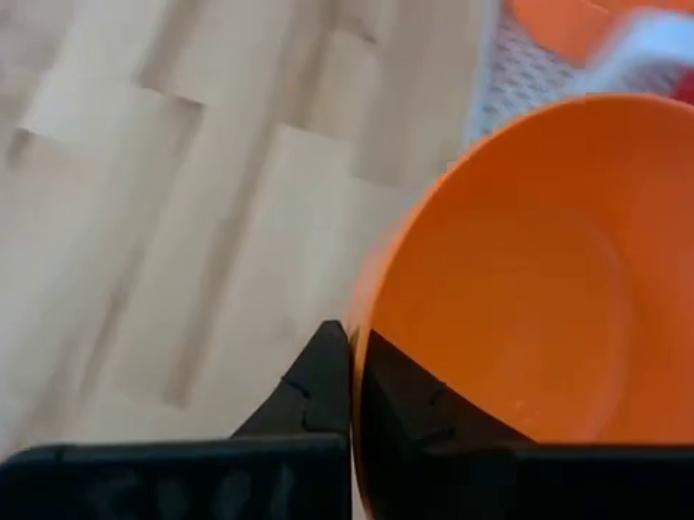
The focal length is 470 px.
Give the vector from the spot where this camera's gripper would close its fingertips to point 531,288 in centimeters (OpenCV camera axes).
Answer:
(5.0, -1.2, 2.7)

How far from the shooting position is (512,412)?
13.8 cm

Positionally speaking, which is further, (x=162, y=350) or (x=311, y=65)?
(x=311, y=65)

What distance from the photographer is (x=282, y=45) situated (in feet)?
0.89

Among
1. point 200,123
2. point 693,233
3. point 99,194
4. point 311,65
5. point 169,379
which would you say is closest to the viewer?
point 693,233

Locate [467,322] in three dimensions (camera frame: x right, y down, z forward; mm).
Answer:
(33, 17, 132)

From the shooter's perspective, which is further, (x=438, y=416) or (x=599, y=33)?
(x=599, y=33)

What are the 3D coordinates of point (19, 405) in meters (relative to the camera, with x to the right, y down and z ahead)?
(-0.143, 0.064, 0.192)

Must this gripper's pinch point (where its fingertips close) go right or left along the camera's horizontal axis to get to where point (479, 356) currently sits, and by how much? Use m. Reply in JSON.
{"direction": "right", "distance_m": 0.035}

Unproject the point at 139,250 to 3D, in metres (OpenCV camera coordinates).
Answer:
(-0.102, -0.005, 0.222)

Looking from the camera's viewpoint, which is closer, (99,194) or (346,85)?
(99,194)

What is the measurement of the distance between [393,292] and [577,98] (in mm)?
59

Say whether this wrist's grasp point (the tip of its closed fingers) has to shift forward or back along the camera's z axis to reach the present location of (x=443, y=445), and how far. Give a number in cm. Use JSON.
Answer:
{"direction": "back", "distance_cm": 5.2}

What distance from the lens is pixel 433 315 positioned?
0.13 m

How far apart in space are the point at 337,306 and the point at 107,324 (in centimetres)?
10.8

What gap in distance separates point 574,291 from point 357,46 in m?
0.20

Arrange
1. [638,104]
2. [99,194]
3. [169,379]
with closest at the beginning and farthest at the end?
[638,104] < [169,379] < [99,194]

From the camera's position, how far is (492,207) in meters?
0.13

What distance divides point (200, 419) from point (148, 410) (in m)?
0.02

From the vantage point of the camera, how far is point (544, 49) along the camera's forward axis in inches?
11.54

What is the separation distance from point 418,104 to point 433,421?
237 millimetres

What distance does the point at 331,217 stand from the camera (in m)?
0.24

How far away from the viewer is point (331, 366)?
0.270 feet

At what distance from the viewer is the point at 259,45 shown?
270mm

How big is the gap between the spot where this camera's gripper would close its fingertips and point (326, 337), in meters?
0.01

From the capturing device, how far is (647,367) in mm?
142

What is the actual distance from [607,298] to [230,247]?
0.527ft
